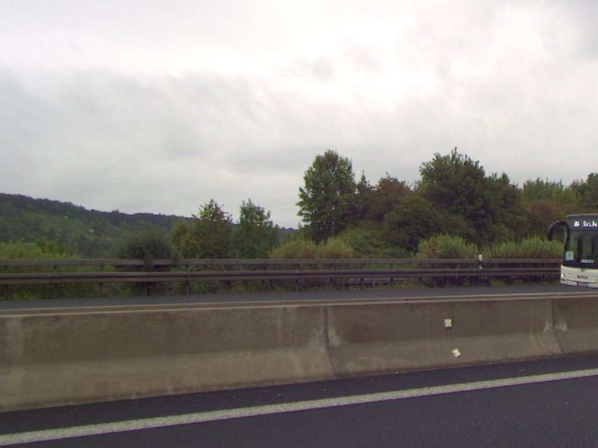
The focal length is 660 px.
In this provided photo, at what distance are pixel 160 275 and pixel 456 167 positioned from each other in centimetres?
4125

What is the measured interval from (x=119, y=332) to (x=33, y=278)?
15685 millimetres

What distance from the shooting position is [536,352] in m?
8.48

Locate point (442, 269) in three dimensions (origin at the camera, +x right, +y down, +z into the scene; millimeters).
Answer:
(5915, 1793, 26500)

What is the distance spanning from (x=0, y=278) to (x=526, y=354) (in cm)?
1680

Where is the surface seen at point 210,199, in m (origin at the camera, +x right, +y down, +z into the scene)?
(-7.51, -1.99, 58.83)

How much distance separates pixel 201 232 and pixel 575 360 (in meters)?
50.7

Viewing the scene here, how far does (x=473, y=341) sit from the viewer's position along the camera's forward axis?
8250 millimetres

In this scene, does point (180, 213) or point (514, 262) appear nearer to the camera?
point (514, 262)

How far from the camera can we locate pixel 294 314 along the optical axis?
294 inches

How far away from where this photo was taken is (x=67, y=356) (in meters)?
6.47

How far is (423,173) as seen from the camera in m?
58.5

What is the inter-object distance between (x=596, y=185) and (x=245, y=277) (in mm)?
56862

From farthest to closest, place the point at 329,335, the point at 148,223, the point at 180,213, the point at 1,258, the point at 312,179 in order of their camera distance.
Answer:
1. the point at 312,179
2. the point at 180,213
3. the point at 148,223
4. the point at 1,258
5. the point at 329,335

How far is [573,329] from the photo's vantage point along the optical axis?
8.98 m

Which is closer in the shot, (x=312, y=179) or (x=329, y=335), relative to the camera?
(x=329, y=335)

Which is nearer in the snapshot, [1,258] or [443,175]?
[1,258]

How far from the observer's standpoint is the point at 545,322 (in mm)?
8859

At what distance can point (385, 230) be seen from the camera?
5430 centimetres

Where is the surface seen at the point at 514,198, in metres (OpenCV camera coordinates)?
(20.48, -2.36, 60.67)

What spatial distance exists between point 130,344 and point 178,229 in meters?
50.8

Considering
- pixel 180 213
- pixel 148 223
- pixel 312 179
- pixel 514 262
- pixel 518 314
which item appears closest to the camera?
pixel 518 314

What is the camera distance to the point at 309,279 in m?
25.5
